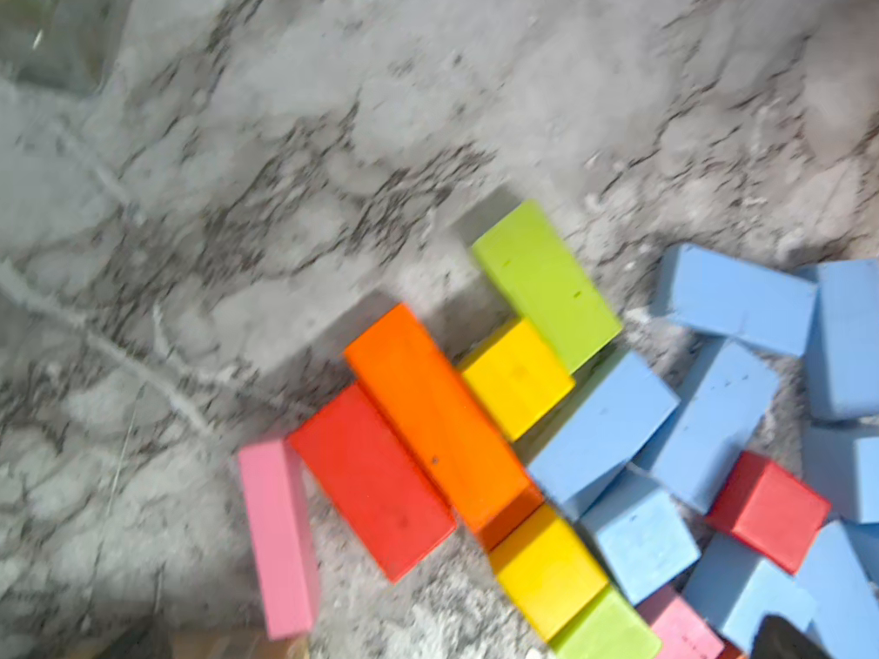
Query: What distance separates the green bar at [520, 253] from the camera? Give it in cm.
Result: 21.5 cm.
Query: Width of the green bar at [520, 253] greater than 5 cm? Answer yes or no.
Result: No.
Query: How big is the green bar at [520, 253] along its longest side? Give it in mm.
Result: 58 mm.
